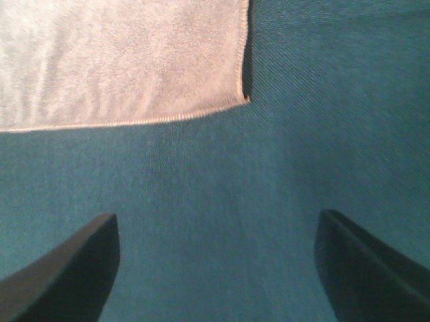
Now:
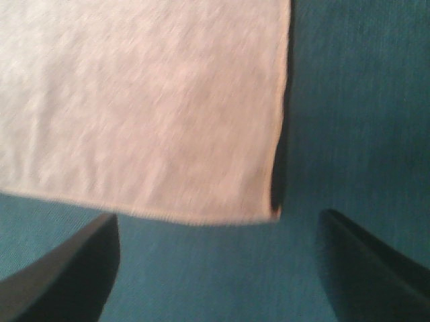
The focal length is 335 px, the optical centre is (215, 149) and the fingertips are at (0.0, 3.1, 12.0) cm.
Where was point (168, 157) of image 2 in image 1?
[162, 74]
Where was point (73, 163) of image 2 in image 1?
[79, 93]
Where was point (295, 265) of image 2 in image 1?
[262, 137]
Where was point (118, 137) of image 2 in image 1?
[119, 66]
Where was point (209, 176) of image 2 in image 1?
[195, 82]
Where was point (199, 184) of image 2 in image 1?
[188, 89]
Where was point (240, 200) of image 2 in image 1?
[220, 92]
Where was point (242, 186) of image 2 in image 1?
[221, 81]
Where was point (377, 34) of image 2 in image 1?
out of view
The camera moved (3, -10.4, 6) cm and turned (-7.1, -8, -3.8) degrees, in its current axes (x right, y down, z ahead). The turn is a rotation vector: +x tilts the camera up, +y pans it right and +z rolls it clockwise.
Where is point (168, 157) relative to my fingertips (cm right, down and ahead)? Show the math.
Match in image 1: (162, 74)
Lens distortion: small
Corrected for the turn = (162, 74) rotated by (7.1, 8, 3.8) degrees = (215, 28)
Disparity in y = 28 - 157 = -129 px
Pixels from centre = 28 - 149 = -121 px
Depth = (focal length × move down - pixels from centre × move ahead) / disparity = (335 × (-10.4) - (-121) × 6) / (-129) = (-3484 - (-726)) / (-129) = -2758 / (-129) = 21.4 cm
Right of the camera = (x - centre x) × depth / focal length = (168 - 215) × 21.4 / 335 = -3.0 cm
Down from the camera = (y - centre y) × depth / focal length = (157 - 149) × 21.4 / 335 = 0.5 cm
Offset = (right, down, depth) - fingertips = (-3.0, 0.5, 21.4) - (0.0, 3.1, 12.0) = (-3.0, -2.6, 9.4) cm
Between the fingers? no
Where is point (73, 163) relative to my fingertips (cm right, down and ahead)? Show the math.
Match in image 1: (79, 93)
Lens distortion: small
Corrected for the turn = (79, 93) rotated by (7.1, 8, 3.8) degrees = (133, 45)
Disparity in y = 45 - 163 = -118 px
Pixels from centre = 45 - 149 = -104 px
Depth = (focal length × move down - pixels from centre × move ahead) / disparity = (335 × (-10.4) - (-104) × 6) / (-118) = (-3484 - (-624)) / (-118) = -2860 / (-118) = 24.2 cm
Right of the camera ≈ -10.1 cm
Down from the camera ≈ 1.0 cm
Offset = (right, down, depth) - fingertips = (-10.1, 1.0, 24.2) - (0.0, 3.1, 12.0) = (-10.1, -2.1, 12.2) cm
Between the fingers? no
